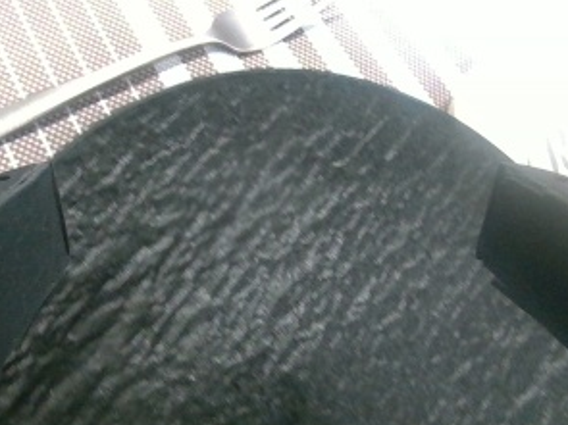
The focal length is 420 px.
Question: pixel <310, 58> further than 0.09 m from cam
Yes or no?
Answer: Yes.

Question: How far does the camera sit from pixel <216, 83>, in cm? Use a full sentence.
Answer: In camera coordinates, pixel <216, 83> has a depth of 14.1 cm.

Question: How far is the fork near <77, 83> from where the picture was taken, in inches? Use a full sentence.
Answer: From the lens, the fork near <77, 83> is about 6.2 in away.

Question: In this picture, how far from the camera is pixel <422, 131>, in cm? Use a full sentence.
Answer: Looking through the camera, pixel <422, 131> is about 15.6 cm away.

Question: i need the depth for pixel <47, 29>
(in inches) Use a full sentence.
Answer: Seen from the camera, pixel <47, 29> lies at a depth of 6.4 in.

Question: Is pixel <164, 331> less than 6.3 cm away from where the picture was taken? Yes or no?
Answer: No.

